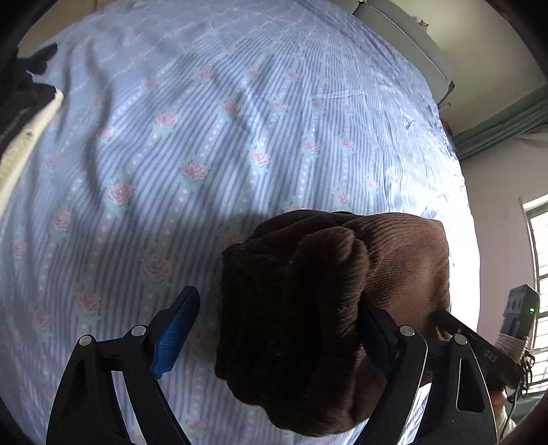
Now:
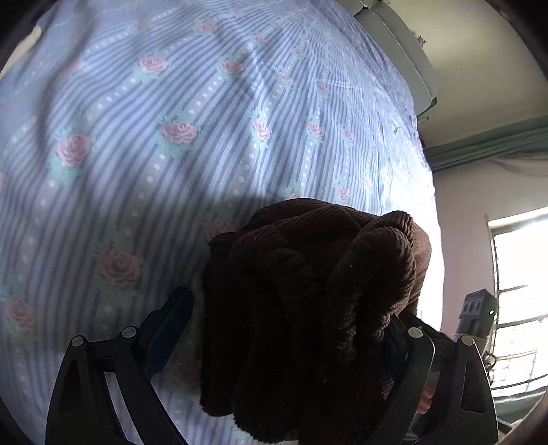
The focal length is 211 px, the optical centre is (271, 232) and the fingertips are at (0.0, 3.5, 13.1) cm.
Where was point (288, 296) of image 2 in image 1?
[260, 288]
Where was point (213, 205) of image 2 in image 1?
[225, 222]
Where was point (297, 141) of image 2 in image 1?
[293, 160]
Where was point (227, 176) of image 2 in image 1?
[234, 199]
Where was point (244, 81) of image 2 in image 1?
[241, 119]
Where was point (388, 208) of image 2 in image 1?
[397, 205]
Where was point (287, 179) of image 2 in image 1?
[285, 194]
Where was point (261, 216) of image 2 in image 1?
[258, 226]
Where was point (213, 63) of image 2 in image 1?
[215, 108]
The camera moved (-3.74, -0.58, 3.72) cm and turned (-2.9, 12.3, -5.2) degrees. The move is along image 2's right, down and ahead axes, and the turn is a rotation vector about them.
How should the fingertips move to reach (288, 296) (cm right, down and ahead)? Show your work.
In image 1: (260, 288)
Lens distortion: small
Corrected for the turn = (260, 288) rotated by (2.9, -12.3, 5.2) degrees = (209, 275)
Parallax in x = 209 - 288 = -79 px
Pixels from centre = 209 - 271 = -62 px
Depth = (focal length × move right - pixels from centre × move ahead) / parallax = (211 × (-3.74) - (-62) × 3.72) / (-79) = (-789.14 - (-230.64)) / (-79) = -558.5 / (-79) = 7.1 cm
Right of the camera = (x - centre x) × depth / focal length = (288 - 271) × 7.1 / 211 = 0.6 cm
Down from the camera = (y - centre y) × depth / focal length = (296 - 232) × 7.1 / 211 = 2.2 cm
Offset = (right, down, depth) - fingertips = (0.6, 2.2, 7.1) - (0.0, 3.5, 13.1) = (0.6, -1.3, -6.0) cm
Between the fingers? no
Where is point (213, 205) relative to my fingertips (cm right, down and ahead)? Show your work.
In image 1: (225, 222)
Lens distortion: small
Corrected for the turn = (225, 222) rotated by (2.9, -12.3, 5.2) degrees = (176, 203)
Parallax in x = 176 - 213 = -37 px
Pixels from centre = 176 - 271 = -95 px
Depth = (focal length × move right - pixels from centre × move ahead) / parallax = (211 × (-3.74) - (-95) × 3.72) / (-37) = (-789.14 - (-353.4)) / (-37) = -435.74 / (-37) = 11.8 cm
Right of the camera = (x - centre x) × depth / focal length = (213 - 271) × 11.8 / 211 = -3.2 cm
Down from the camera = (y - centre y) × depth / focal length = (205 - 232) × 11.8 / 211 = -1.5 cm
Offset = (right, down, depth) - fingertips = (-3.2, -1.5, 11.8) - (0.0, 3.5, 13.1) = (-3.2, -5.0, -1.3) cm
Between the fingers? no
